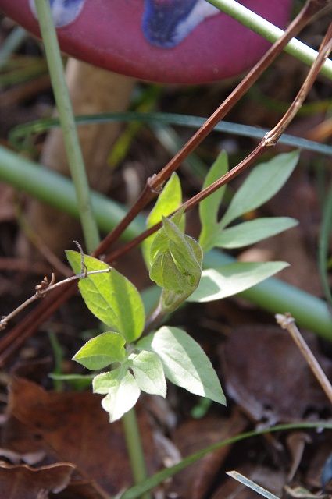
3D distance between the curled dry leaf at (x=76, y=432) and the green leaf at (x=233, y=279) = 3 inches
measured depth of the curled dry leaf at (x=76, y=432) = 13 inches
